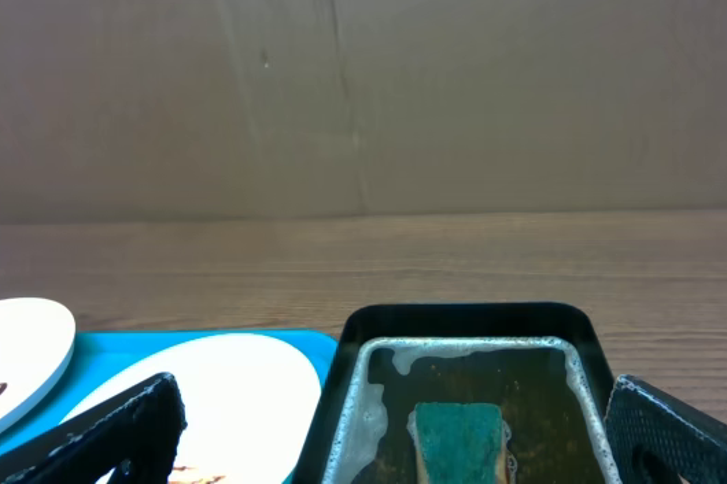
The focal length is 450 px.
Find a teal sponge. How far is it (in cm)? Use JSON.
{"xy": [461, 440], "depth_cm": 26.4}
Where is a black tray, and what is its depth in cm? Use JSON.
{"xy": [458, 320], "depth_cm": 36.6}
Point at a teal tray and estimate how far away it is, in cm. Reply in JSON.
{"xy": [273, 333], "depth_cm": 40.1}
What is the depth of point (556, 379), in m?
0.322
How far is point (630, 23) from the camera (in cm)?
48.9
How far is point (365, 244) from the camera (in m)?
0.578
